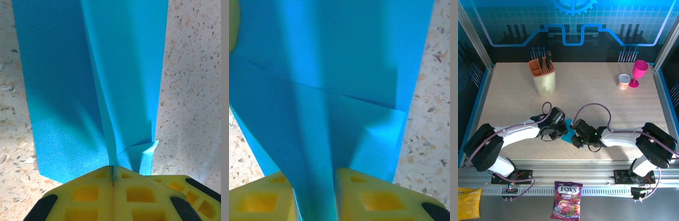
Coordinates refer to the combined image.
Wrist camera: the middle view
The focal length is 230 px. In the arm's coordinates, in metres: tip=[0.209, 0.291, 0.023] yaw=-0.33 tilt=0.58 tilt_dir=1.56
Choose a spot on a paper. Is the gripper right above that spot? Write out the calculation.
Paper: at (355, 19)
Going straight down, the gripper lands at: (321, 174)
Gap right in the image ≈ 0.016 m
Gap up in the image ≈ 0.067 m
Image right, in the arm's axes = (cos(yaw), sin(yaw)) = (cos(-0.33), sin(-0.33)) = (0.946, -0.324)
Image up, in the arm's axes = (-sin(yaw), cos(yaw)) = (0.324, 0.946)
Move = gap right × image right + gap up × image up = 0.016 × (0.946, -0.324) + 0.067 × (0.324, 0.946) = (0.037, 0.058) m
Target = tip + move = (0.209, 0.291) + (0.037, 0.058) = (0.246, 0.349) m
Length of the move = √(0.037² + 0.058²) = 0.069 m
Lined up (within 0.02 m)? 0.069 ≥ 0.02, so no
